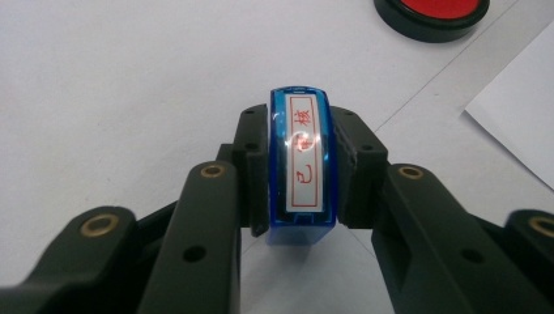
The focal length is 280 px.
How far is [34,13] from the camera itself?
171 millimetres

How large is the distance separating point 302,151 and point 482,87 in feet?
0.45

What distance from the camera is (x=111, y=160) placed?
139 mm

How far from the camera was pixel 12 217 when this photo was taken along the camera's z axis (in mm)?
127

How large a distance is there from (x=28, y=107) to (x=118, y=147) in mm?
55

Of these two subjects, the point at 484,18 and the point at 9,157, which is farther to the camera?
the point at 484,18

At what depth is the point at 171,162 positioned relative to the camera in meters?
0.14

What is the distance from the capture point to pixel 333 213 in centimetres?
9.7

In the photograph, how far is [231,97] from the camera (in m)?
0.15

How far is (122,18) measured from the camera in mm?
173

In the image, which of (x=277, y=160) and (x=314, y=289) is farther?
(x=314, y=289)

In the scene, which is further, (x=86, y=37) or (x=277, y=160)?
(x=86, y=37)

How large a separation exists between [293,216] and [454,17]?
0.16m

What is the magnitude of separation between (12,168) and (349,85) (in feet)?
0.58

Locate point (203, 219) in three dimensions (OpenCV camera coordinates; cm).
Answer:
(-1.6, 1.4, 6.2)

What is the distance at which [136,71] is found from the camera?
0.16m

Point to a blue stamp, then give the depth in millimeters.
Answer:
(301, 168), 96 millimeters

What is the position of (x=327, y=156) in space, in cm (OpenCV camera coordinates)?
(1.7, 0.0, 9.7)
